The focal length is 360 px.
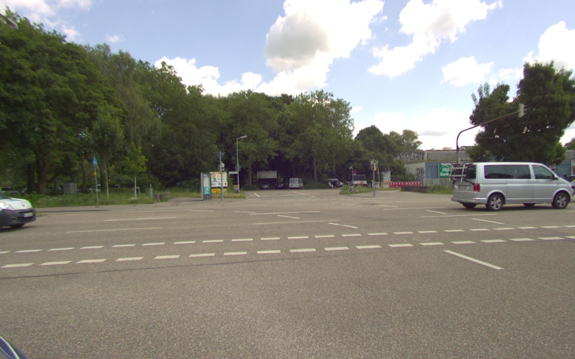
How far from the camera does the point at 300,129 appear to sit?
62100 millimetres

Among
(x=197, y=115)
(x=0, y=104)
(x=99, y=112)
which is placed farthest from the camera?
(x=197, y=115)

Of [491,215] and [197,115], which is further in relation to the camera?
[197,115]

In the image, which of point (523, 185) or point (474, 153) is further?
point (474, 153)

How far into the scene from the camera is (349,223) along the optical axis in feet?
37.7

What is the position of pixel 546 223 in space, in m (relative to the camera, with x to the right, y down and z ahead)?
(7.45, 1.23, 9.95)

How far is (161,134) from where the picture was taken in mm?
57337

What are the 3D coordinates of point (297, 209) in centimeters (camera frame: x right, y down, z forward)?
(47, 139, 1684)

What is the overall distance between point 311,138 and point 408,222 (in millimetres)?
47792

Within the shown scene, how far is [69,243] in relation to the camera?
31.1ft

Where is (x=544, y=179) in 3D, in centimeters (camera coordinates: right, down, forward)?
(1051, 2, 1420)

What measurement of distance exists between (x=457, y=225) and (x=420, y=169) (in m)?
51.0

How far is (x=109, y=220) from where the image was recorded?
14683 millimetres

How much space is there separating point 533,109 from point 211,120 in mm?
44359

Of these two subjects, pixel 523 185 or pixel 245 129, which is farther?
pixel 245 129

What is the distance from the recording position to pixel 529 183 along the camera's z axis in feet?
46.0

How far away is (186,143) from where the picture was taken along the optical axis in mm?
47724

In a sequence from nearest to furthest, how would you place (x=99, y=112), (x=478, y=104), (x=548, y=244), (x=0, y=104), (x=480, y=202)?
(x=548, y=244) → (x=480, y=202) → (x=0, y=104) → (x=99, y=112) → (x=478, y=104)

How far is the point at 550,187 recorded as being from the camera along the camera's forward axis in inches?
553

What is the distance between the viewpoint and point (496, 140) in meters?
36.4

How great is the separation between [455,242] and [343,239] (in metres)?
2.47

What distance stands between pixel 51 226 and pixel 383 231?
11822 mm

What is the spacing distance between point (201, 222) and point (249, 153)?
45.8 meters
